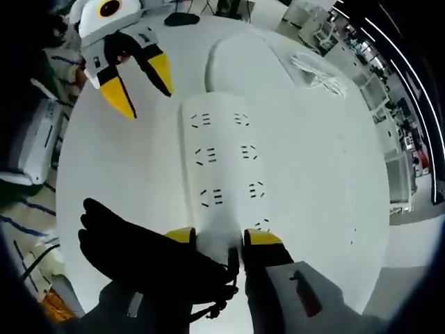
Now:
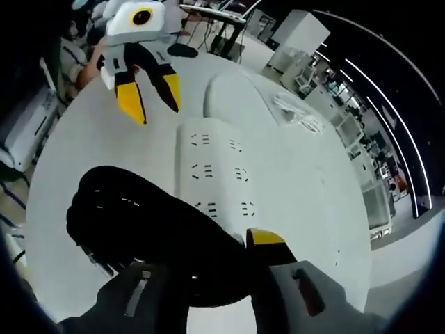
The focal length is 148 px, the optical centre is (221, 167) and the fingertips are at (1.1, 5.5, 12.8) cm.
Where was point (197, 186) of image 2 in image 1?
[202, 173]
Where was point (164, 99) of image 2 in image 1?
[155, 84]
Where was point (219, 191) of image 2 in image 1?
[224, 176]
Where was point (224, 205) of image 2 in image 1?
[230, 190]
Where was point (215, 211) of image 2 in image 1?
[220, 197]
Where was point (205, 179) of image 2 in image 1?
[209, 164]
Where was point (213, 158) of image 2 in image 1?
[216, 140]
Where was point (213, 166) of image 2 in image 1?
[216, 149]
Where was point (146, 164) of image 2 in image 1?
[151, 157]
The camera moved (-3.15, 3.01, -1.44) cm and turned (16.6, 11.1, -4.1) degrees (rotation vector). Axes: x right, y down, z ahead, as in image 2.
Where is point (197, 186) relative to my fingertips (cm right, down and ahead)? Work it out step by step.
Match in image 1: (202, 173)
Lens distortion: small
Without the rotation = (202, 173) rotated by (-16.6, -11.1, 4.1) degrees = (167, 217)
Parallax in y = 217 - 186 = 31 px
Pixels from centre = 217 - 167 = 50 px
Depth = (focal length · move down - pixels from centre · move ahead) / parallax = (148 · 3.01 - 50 · (-1.44)) / 31 = (445.48 - (-72)) / 31 = 517.48 / 31 = 16.7 cm
Right of the camera ≈ -2.7 cm
Down from the camera ≈ 2.3 cm
From the fingertips = (right, down, depth) - fingertips = (-2.7, 2.3, 16.7) - (1.1, 5.5, 12.8) = (-3.8, -3.2, 3.9) cm
Between the fingers? no
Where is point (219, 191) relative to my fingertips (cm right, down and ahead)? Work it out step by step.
Match in image 1: (224, 176)
Lens distortion: small
Without the rotation = (224, 176) rotated by (-16.6, -11.1, 4.1) degrees = (192, 221)
Parallax in y = 221 - 191 = 30 px
Pixels from centre = 221 - 167 = 54 px
Depth = (focal length · move down - pixels from centre · move ahead) / parallax = (148 · 3.01 - 54 · (-1.44)) / 30 = (445.48 - (-77.76)) / 30 = 523.24 / 30 = 17.4 cm
Right of the camera = (x - centre x) · depth / focal length = (219 - 221) · 17.4 / 148 = -0.2 cm
Down from the camera = (y - centre y) · depth / focal length = (191 - 167) · 17.4 / 148 = 2.8 cm
From the fingertips = (right, down, depth) - fingertips = (-0.2, 2.8, 17.4) - (1.1, 5.5, 12.8) = (-1.3, -2.7, 4.6) cm
Between the fingers? no
